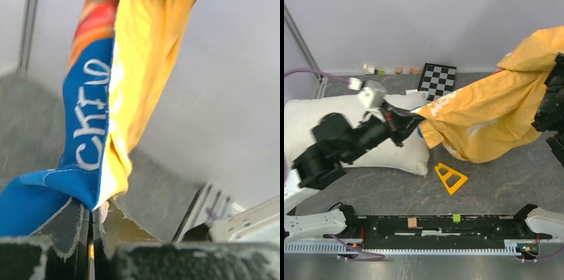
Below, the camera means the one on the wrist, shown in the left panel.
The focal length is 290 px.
**Question:** how far away is the spot at (186, 68) from the camera in this shot
**Answer:** 761 mm.

**Question:** What's the z-distance of the spot at (109, 147) from the camera?
**Answer:** 137 mm.

**Question:** How far does the spot at (236, 111) lie from the point of view of this shot?
**Answer:** 760 mm.

**Question:** Estimate how far the spot at (110, 140) lies from the spot at (236, 111) in the physical scene.
**Answer:** 672 mm.

**Question:** What's the distance from my viewpoint to the spot at (235, 54)?
**Answer:** 701 mm.

**Question:** I want to know how far the spot at (249, 4) is from the camera.
**Answer:** 646 mm.

**Question:** Find the difference in distance from the camera, the spot at (4, 134) versus the spot at (110, 140).
**Answer:** 581 mm.

